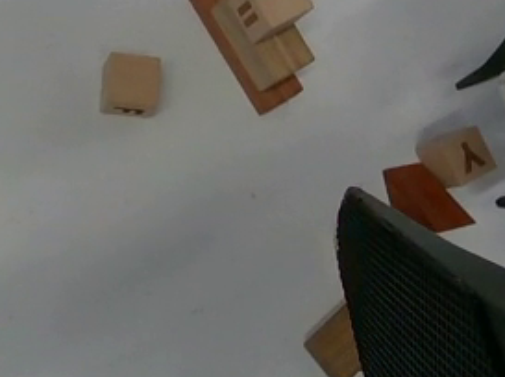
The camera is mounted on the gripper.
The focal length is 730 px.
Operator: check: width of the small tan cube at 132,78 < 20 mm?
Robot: No.
